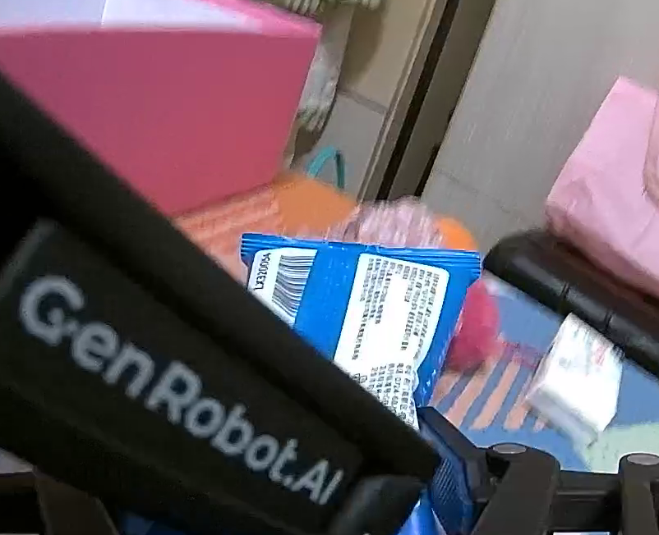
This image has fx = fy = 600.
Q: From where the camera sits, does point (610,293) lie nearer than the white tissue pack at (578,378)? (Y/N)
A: N.
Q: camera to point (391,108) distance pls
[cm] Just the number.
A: 123.0
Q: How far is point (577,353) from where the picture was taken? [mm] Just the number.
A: 296
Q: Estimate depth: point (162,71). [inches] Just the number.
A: 9.8
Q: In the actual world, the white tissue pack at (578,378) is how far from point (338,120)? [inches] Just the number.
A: 43.3
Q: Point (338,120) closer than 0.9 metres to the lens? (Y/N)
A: N.
